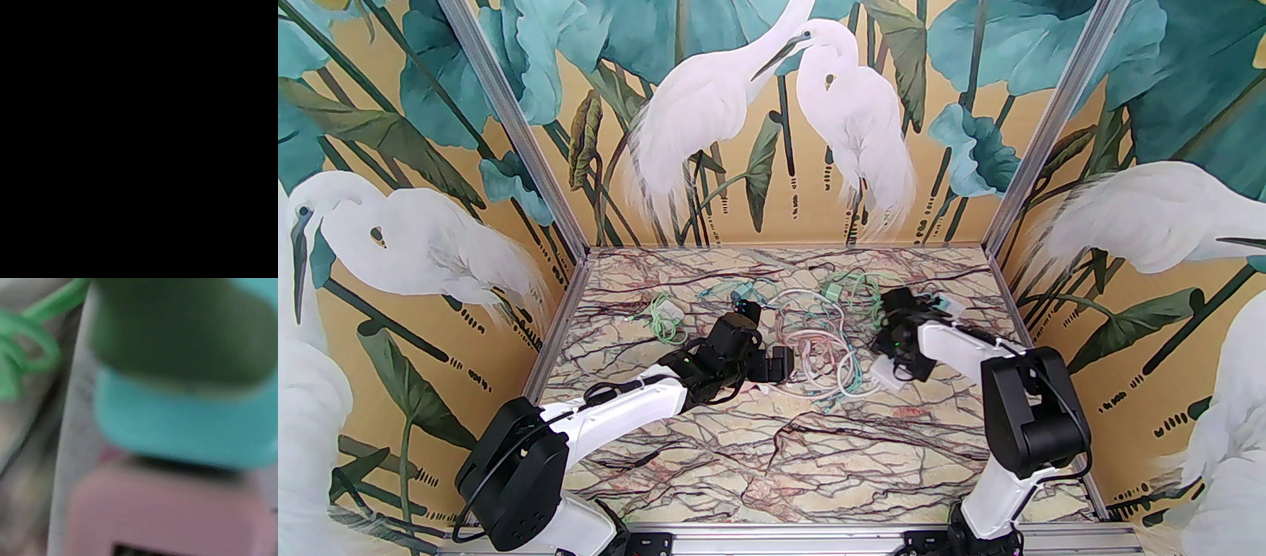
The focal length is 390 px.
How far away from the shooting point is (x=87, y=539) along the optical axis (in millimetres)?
63

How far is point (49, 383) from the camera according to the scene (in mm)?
122

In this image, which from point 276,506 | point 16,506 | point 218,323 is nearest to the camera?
point 218,323

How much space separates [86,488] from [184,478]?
0.016m

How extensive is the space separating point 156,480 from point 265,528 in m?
0.019

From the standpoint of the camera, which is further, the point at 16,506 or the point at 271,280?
the point at 16,506

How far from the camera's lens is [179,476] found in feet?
0.206

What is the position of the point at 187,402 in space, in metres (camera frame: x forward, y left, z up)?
(0.061, -0.008, 0.002)

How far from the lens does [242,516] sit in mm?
58

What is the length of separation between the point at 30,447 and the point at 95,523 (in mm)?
70

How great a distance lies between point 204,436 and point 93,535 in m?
0.025

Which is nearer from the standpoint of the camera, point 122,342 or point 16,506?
point 122,342

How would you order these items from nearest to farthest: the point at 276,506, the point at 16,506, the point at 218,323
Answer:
the point at 218,323 < the point at 276,506 < the point at 16,506

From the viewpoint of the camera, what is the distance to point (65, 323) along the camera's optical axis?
0.120 meters

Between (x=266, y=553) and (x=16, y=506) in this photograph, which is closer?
(x=266, y=553)

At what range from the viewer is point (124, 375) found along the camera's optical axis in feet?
0.193

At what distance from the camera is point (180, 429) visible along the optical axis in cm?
6.1

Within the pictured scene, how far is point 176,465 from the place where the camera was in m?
0.066

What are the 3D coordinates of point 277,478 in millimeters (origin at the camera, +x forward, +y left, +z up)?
(77, -29, -13)

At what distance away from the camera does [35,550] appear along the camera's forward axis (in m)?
0.127

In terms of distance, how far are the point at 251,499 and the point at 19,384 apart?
0.292 feet

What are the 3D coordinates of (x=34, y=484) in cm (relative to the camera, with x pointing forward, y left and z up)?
(12.6, 3.6, -2.3)
